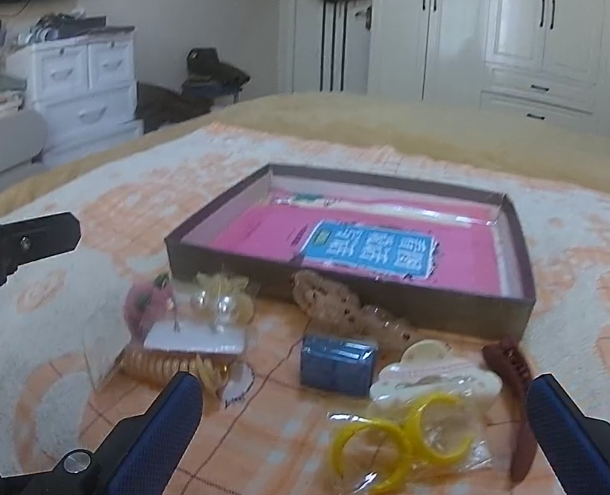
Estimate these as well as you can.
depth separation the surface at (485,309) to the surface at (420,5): 202.5 cm
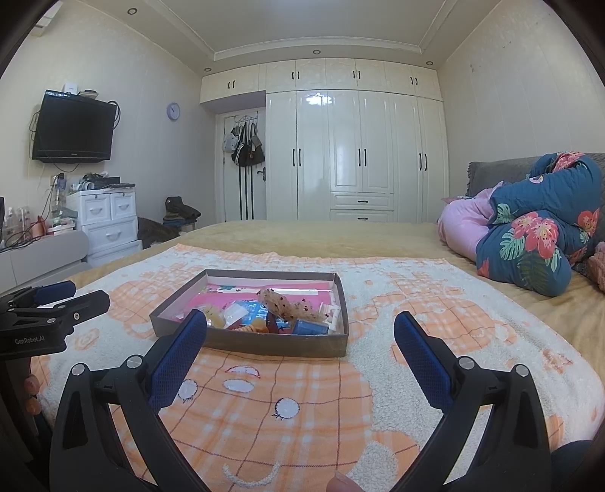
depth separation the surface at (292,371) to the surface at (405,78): 197.6 cm
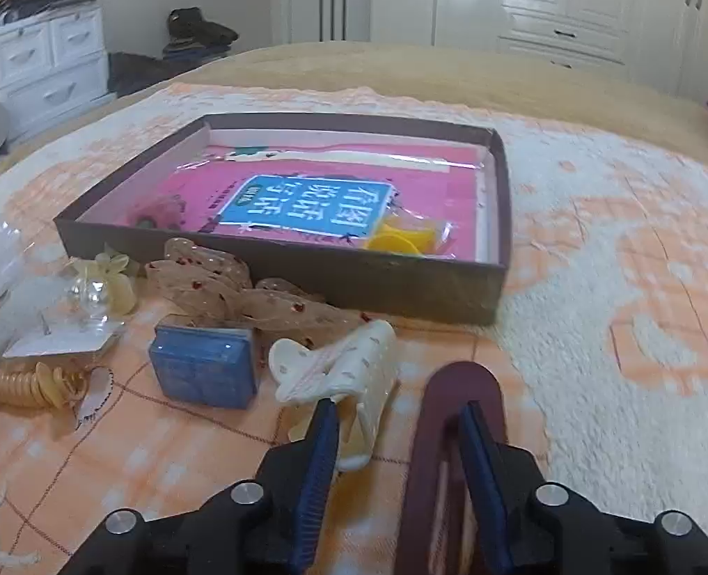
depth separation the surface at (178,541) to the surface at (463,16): 208.8 cm
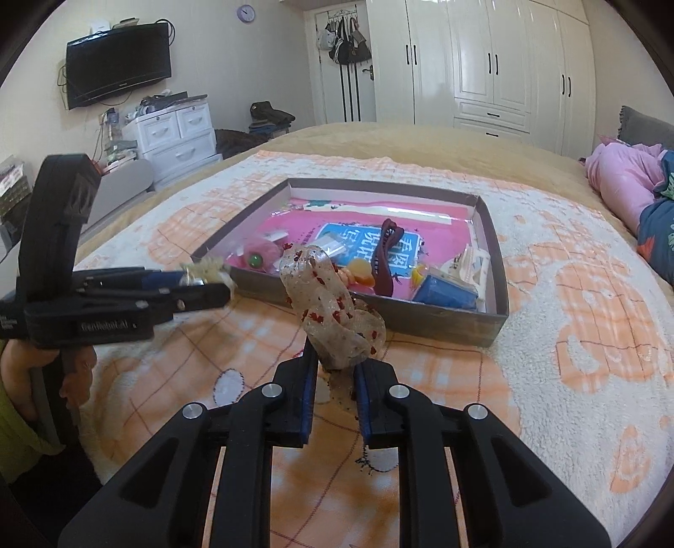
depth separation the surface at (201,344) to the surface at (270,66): 178.8 cm
